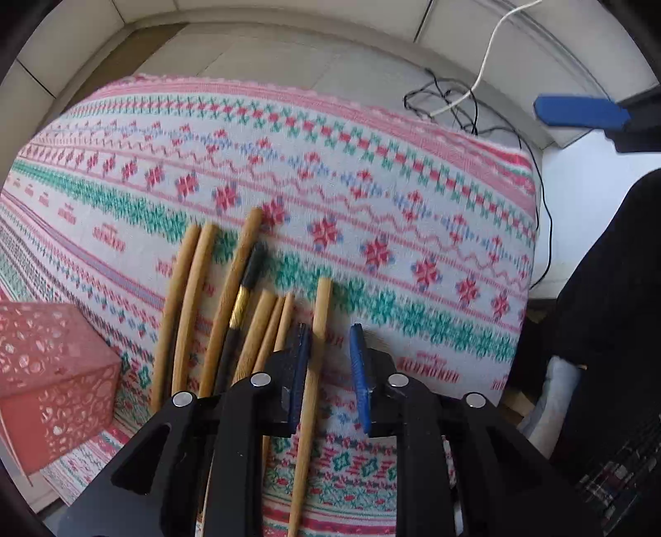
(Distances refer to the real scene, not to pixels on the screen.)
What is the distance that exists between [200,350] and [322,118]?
0.477 ft

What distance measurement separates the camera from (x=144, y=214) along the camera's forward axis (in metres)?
0.119

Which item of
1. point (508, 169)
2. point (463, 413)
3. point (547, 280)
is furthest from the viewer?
point (547, 280)

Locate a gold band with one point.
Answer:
[243, 296]

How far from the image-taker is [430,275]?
0.414 ft

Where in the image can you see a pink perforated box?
[53, 371]

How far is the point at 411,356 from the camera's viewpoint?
0.398 ft

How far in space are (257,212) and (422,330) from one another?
0.337ft

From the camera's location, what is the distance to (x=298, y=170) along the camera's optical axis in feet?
0.417

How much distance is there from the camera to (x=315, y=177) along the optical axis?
127 millimetres

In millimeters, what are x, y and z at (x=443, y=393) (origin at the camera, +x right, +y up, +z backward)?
(63, -68, -120)

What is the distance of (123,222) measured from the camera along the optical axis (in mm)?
117

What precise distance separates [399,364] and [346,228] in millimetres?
74

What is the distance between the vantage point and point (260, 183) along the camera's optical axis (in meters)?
0.125

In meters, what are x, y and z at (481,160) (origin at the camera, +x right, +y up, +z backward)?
(0.100, 0.073, -0.137)

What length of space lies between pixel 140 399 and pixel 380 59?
72.7cm

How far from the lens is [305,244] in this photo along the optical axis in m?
0.124

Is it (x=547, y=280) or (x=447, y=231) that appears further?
(x=547, y=280)

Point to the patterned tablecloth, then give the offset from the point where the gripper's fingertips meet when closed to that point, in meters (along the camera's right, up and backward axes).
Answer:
(371, 174), offset (0.022, 0.087, 0.001)

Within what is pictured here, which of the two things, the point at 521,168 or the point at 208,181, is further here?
the point at 521,168
